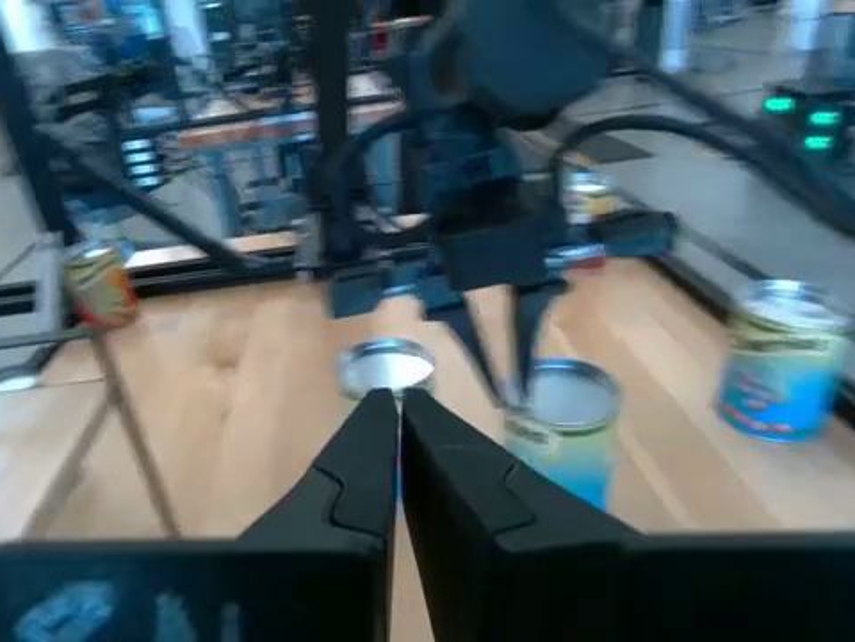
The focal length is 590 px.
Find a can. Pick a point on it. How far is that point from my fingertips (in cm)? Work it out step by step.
Where the fingertips would meet: at (404, 418), depth ≈ 10.9 cm
Can: at (789, 327), depth ≈ 38.3 cm
Forward = object depth - fingertip depth = 38.3 - 10.9 = 27.4 cm
Right of the fingertips ≈ 28.2 cm
Down from the fingertips ≈ -1.3 cm
Total distance = sqrt(forward^2 + right^2 + down^2) = sqrt(27.4^2 + 28.2^2 + (-1.3)^2) = 39.3 cm
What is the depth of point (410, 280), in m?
0.334
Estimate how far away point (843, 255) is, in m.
2.349
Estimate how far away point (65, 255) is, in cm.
68.1
